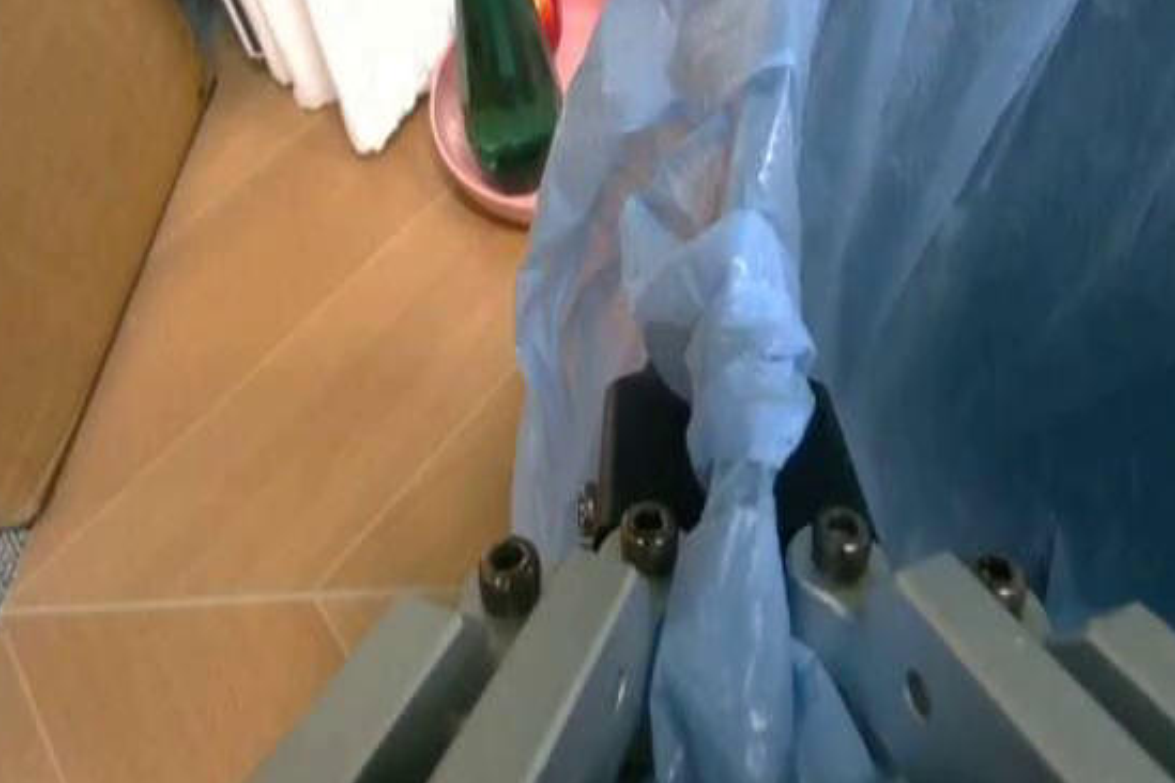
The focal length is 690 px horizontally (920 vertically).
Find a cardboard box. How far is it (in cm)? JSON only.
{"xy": [84, 60], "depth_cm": 48.3}
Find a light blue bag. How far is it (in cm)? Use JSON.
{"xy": [889, 146], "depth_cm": 19.0}
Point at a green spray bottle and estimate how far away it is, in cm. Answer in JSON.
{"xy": [512, 99], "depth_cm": 50.7}
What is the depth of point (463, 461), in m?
0.46
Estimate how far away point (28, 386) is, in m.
0.44
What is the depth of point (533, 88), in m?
0.51
